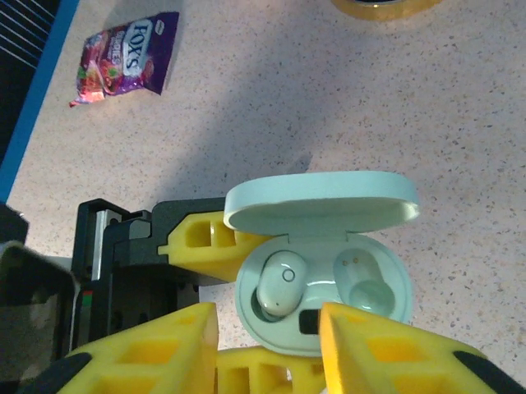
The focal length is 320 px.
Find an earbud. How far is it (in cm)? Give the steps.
Location: (283, 275)
Edges: (272, 315), (291, 252)
Size in pixels = √((291 − 272)² + (315 − 252)²) = 66 px
True size ≈ 2.2 cm
Distance from the camera = focal length × true size / size in pixels = 320 × 2.2 / 66 = 10.7 cm
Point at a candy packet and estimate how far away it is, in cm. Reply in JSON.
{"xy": [125, 59], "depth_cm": 42.6}
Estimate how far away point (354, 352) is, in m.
0.063
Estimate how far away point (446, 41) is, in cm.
29.7
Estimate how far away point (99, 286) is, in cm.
11.9
